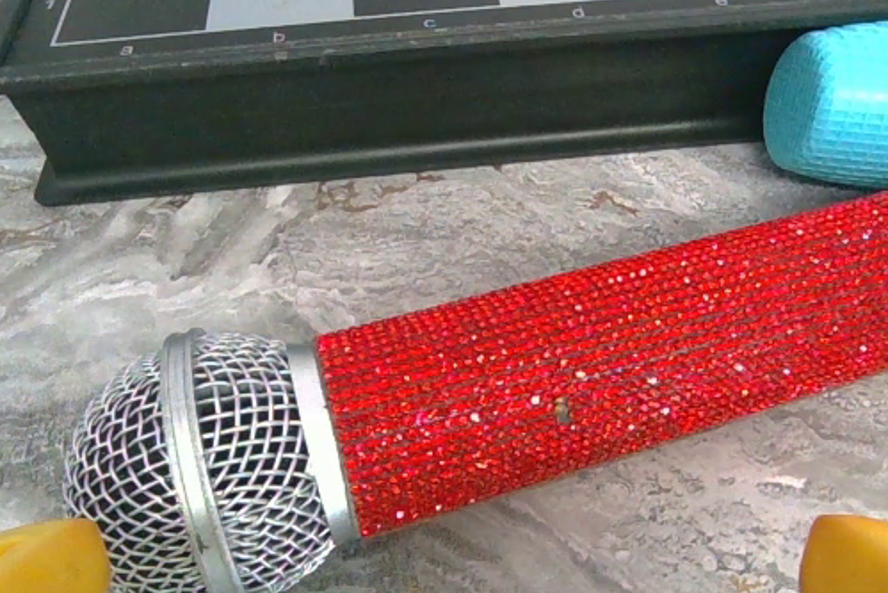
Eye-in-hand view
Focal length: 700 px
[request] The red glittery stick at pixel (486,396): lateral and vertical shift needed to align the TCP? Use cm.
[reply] Right by 0.6 cm and up by 0.3 cm
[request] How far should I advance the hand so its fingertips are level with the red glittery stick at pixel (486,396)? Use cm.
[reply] 3.4 cm
